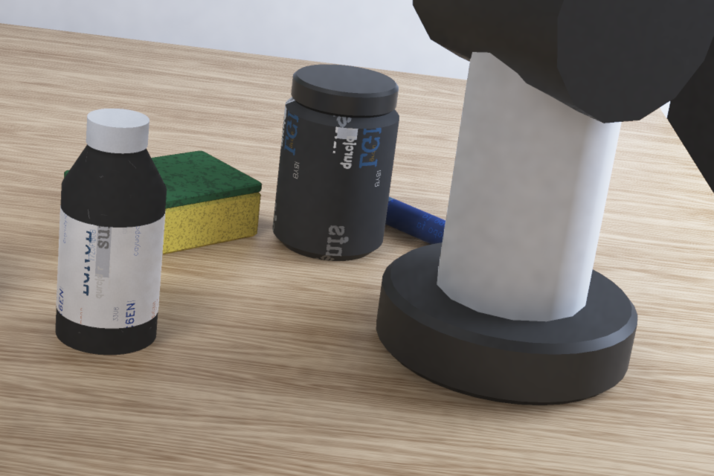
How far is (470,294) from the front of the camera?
72.2 cm

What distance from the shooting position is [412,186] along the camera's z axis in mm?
993

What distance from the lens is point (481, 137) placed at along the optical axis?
2.285 feet

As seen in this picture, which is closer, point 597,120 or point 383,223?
point 597,120

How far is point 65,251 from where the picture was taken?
0.69 meters

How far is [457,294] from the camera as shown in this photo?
28.65 inches

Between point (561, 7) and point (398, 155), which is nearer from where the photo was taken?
point (561, 7)

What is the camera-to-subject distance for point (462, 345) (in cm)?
69.7

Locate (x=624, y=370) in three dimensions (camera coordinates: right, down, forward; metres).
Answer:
(0.140, 0.070, 0.737)

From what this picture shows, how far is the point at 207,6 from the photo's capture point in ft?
4.14

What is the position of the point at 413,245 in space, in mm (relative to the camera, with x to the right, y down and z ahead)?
(36, 4, 890)

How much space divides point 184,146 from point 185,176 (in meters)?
0.17

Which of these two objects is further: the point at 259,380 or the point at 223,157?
the point at 223,157

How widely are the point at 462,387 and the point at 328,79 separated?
0.22m

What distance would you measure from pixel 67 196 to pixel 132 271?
0.05 metres

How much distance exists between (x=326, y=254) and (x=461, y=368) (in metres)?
0.17

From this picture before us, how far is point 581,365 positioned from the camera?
2.305 ft

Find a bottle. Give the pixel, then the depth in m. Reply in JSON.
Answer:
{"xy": [111, 239], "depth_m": 0.680}
